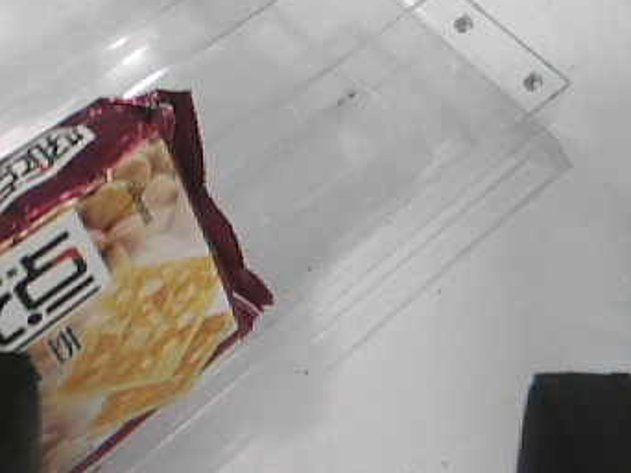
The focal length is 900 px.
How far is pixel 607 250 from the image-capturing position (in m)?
0.407

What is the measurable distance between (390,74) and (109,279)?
209 mm

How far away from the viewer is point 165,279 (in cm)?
30.9

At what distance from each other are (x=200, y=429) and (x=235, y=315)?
0.162 feet

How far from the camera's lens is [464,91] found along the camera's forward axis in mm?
443

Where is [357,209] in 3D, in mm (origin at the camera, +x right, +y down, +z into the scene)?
(19, -12, 411)

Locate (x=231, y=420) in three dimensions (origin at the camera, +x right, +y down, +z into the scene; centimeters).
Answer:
(-3.4, 7.4, 36.4)

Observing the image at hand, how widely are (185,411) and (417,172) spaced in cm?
15.2

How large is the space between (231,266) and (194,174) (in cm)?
5.7

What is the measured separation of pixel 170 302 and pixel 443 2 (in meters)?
0.239

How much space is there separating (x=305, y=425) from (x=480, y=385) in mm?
74

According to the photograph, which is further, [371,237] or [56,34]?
[56,34]

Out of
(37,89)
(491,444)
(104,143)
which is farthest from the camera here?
(37,89)

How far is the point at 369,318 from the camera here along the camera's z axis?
0.387 meters

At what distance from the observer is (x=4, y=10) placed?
0.453 meters

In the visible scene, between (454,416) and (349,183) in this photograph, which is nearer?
(454,416)

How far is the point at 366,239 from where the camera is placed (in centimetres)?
40.4

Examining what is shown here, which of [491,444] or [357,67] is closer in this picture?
[491,444]

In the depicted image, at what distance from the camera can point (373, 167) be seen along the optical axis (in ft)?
1.383

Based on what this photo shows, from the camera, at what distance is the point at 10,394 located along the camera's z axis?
0.101m

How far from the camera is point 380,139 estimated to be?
0.428 meters

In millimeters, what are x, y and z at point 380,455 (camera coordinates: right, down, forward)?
(26, 86, 361)

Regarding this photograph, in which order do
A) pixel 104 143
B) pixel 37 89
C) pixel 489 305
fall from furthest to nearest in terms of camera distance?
pixel 37 89 > pixel 489 305 > pixel 104 143
